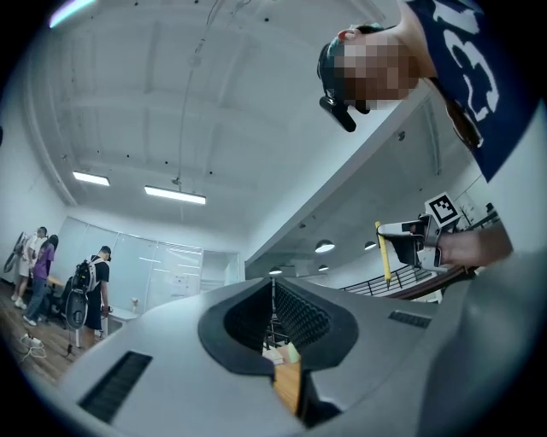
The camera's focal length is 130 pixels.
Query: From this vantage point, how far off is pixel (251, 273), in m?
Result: about 5.781 m
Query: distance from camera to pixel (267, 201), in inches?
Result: about 110.6 in
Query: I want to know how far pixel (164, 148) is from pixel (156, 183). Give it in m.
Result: about 1.057 m
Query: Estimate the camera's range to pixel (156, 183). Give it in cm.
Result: about 262.9 cm
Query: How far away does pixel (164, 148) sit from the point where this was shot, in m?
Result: about 2.097 m
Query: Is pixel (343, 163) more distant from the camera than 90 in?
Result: no
